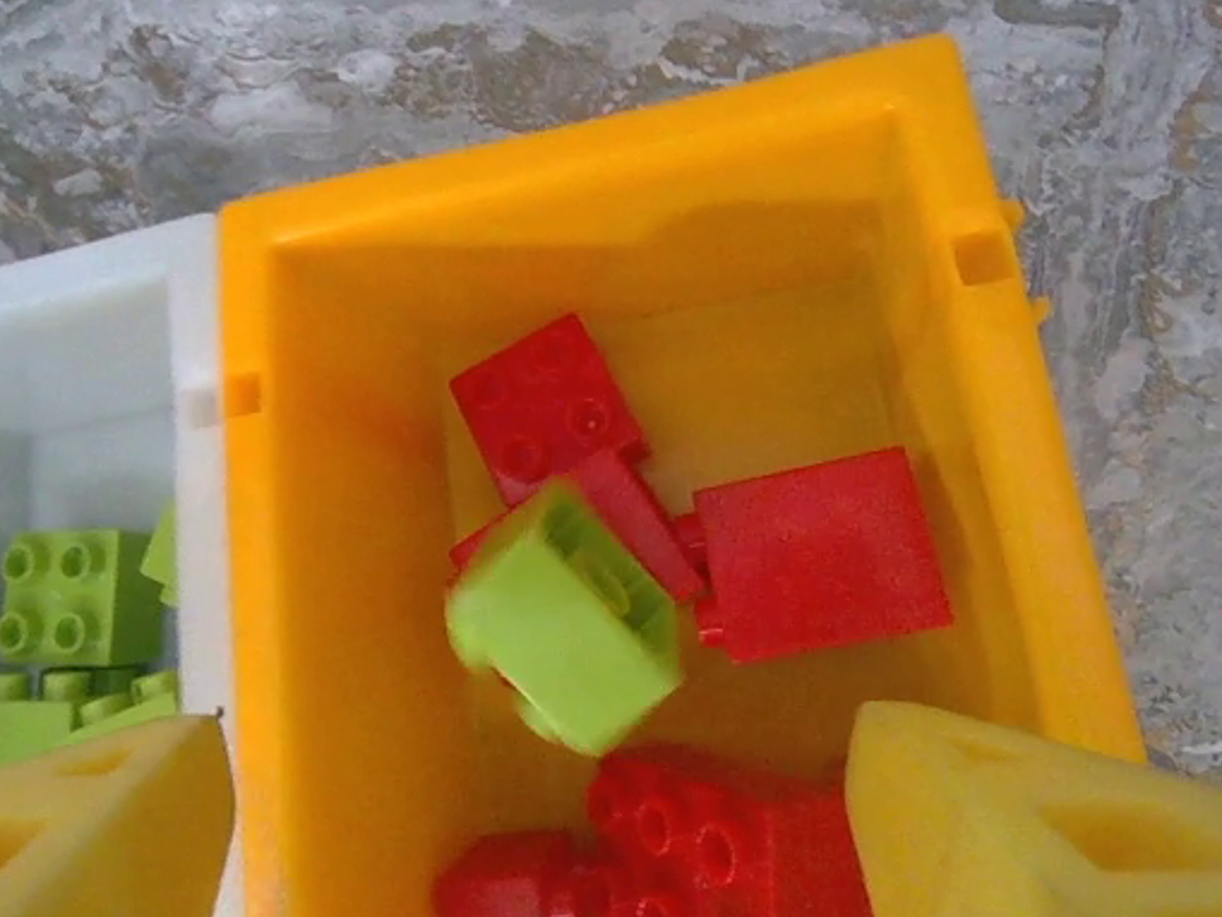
From the viewpoint of this photo, the red bricks are 165 mm away.
Along the camera's viewing axis, the stray green brick is 144 mm out.
For one of the red bricks, the width is 38 mm.
From the lens, the orange-yellow bin is about 147 mm away.
